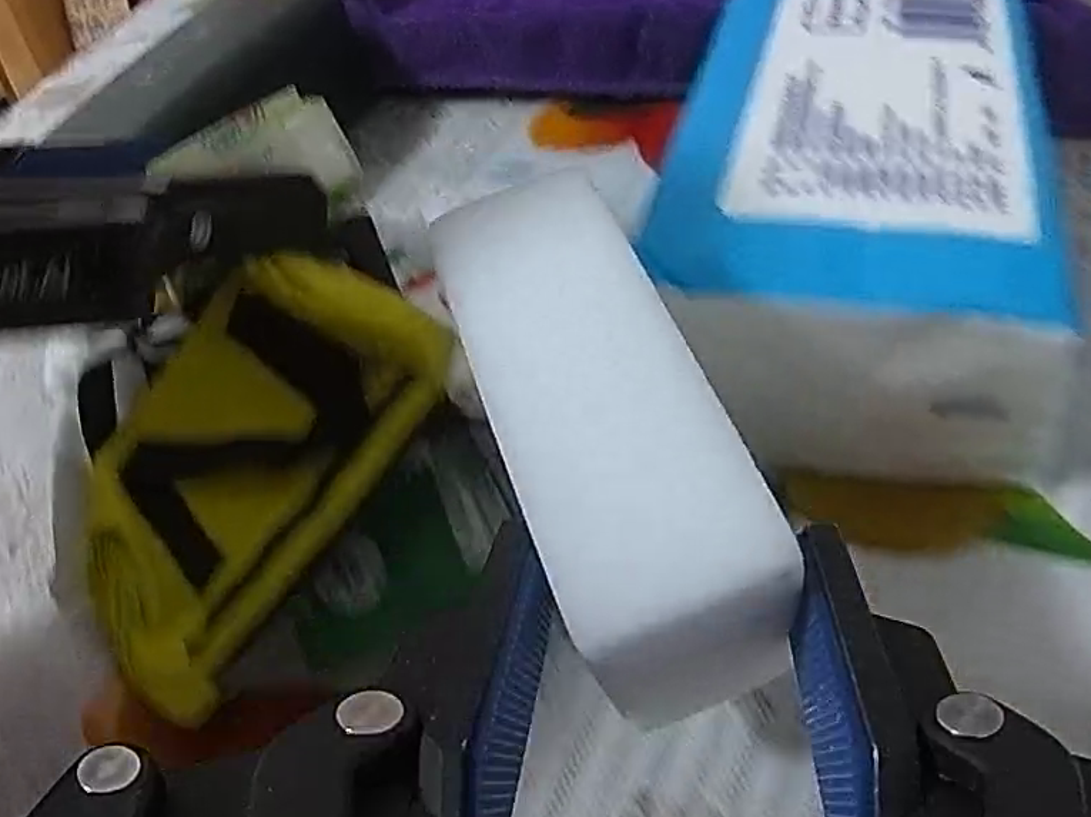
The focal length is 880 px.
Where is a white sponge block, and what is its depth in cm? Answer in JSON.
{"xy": [611, 411], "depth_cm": 11.4}
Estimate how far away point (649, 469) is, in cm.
10.9
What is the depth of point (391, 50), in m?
0.327
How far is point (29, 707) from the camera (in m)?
0.165
